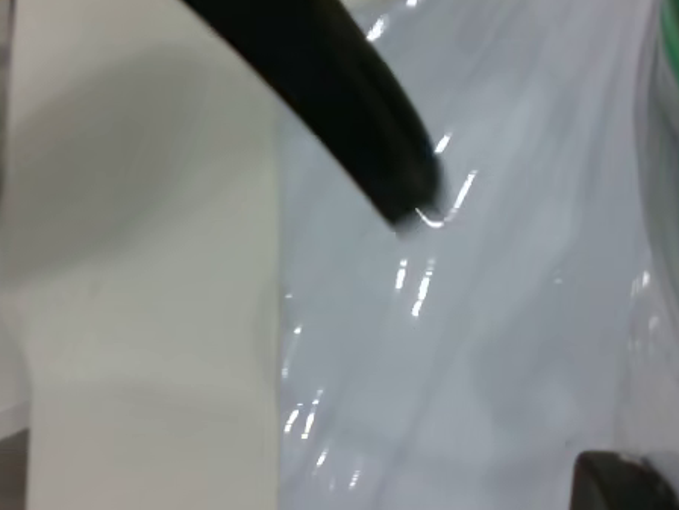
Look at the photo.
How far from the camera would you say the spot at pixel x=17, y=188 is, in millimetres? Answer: 449 mm.
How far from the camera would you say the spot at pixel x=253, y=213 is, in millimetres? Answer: 352 mm.
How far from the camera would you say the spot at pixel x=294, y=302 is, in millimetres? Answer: 320 mm.
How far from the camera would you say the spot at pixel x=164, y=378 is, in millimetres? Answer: 339 mm.
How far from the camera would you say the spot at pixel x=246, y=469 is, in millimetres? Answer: 300 mm.
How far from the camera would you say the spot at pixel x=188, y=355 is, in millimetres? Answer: 337 mm.
